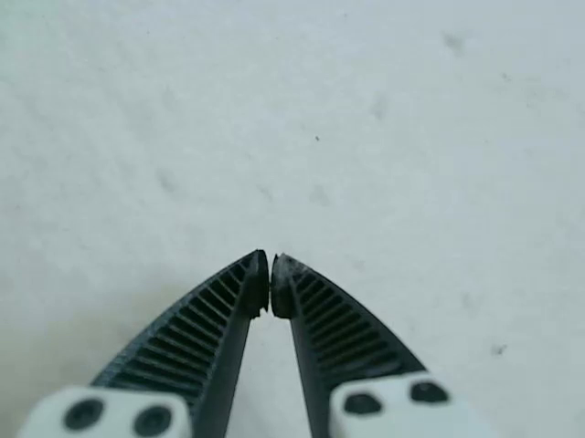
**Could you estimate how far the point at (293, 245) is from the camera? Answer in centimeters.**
approximately 18.1 cm

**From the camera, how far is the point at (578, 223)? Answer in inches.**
approximately 8.5 in

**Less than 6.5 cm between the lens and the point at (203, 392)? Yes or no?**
no

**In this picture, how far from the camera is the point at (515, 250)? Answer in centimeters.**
approximately 20.3 cm

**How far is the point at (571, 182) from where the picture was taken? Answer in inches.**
approximately 8.8 in

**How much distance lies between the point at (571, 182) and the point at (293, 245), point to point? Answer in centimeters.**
approximately 15.9 cm

